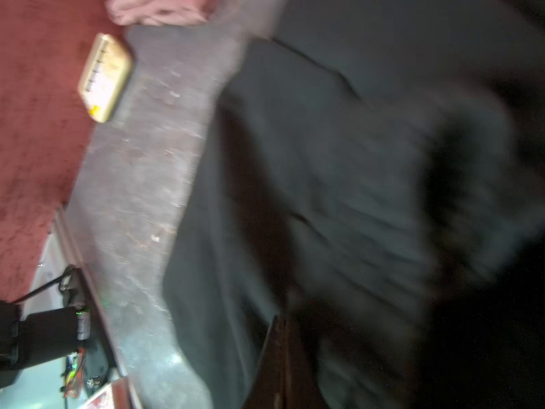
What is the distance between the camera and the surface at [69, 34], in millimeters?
~434mm.

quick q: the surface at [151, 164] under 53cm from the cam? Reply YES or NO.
YES.

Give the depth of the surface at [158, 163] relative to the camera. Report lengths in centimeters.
~31.0cm.

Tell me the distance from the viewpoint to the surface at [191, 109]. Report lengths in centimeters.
~28.0cm.

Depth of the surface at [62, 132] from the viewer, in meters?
~0.492m.

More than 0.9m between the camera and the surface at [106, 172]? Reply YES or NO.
NO.

